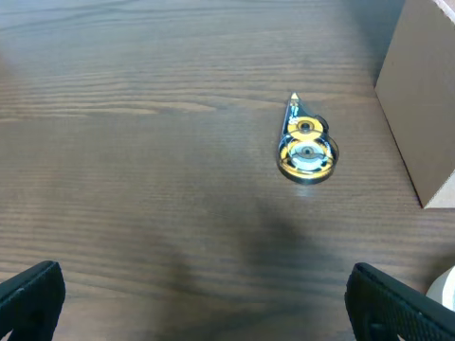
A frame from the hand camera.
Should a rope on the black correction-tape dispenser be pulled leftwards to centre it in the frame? yes
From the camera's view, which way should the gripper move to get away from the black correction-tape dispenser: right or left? left
